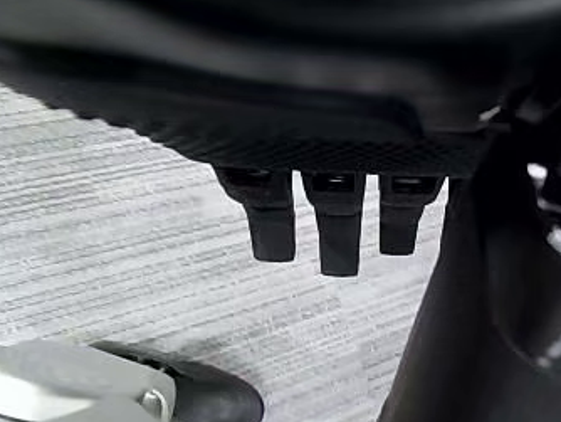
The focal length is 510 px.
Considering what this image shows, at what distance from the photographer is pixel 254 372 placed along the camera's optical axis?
63.4 centimetres

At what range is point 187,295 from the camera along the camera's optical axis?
64.6cm

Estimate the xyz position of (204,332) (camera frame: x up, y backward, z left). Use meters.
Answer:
(-0.146, -0.638, 0.088)

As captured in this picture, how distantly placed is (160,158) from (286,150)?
2.008 feet

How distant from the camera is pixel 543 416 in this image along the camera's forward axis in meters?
0.06

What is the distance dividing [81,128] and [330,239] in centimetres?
56.6

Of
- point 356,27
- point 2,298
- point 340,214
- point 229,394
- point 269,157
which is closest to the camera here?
point 356,27

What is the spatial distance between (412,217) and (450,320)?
0.254 ft

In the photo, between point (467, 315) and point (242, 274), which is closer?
point (467, 315)

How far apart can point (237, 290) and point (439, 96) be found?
60.8 centimetres

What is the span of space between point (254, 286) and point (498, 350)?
60.2 centimetres

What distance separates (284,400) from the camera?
631 millimetres

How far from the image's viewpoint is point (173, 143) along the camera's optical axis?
0.09 metres

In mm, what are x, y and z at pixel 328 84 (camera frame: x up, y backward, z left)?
(14, -61, -6)

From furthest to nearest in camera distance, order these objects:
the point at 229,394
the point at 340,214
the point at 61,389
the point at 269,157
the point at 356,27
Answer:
the point at 229,394 > the point at 61,389 > the point at 340,214 > the point at 269,157 > the point at 356,27

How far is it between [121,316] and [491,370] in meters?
0.61

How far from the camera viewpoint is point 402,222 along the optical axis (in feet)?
0.49

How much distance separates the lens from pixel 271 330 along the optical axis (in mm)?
647

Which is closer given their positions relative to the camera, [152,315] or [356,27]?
[356,27]

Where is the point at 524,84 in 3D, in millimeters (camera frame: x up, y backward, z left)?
(15, -58, -29)

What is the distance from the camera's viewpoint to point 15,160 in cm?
66.0

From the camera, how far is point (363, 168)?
0.09 m

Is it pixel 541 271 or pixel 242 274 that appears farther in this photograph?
pixel 242 274
